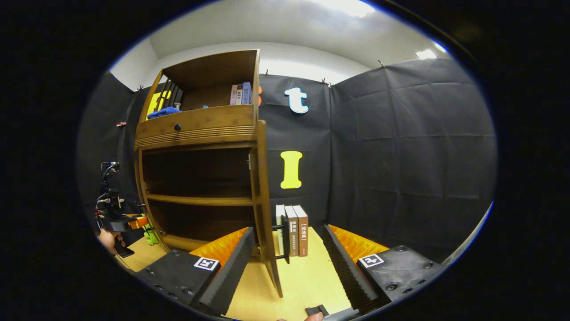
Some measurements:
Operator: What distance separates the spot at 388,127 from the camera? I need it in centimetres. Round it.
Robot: 72 cm
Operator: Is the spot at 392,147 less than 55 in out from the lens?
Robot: yep
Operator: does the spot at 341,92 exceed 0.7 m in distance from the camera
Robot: yep
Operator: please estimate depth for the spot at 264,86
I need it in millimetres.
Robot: 1033 mm
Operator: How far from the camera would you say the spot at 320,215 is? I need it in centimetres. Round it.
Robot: 122 cm
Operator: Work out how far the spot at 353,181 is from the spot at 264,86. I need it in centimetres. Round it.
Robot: 114 cm
